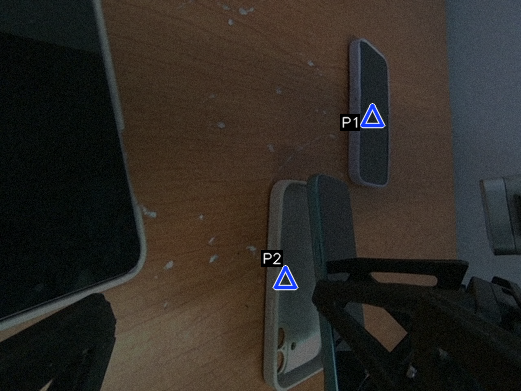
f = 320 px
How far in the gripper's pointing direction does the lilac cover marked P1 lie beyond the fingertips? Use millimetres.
273 millimeters.
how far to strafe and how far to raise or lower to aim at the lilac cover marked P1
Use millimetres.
117 millimeters right and 8 millimeters up.
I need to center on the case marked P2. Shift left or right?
Right.
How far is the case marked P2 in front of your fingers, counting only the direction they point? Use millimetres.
121 millimeters.
